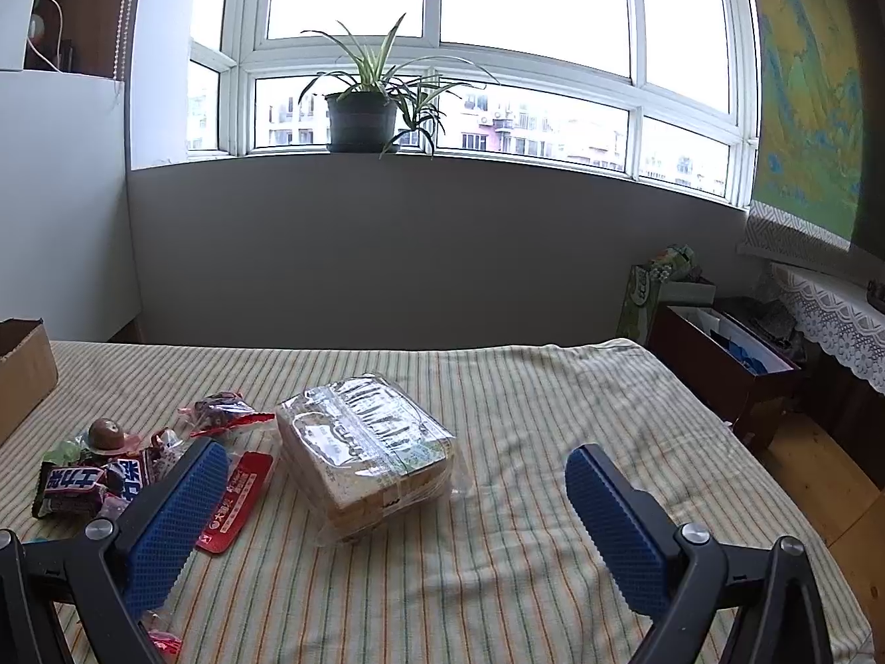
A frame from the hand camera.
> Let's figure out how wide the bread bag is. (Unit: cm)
8.6 cm
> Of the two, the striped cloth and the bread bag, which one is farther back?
the bread bag
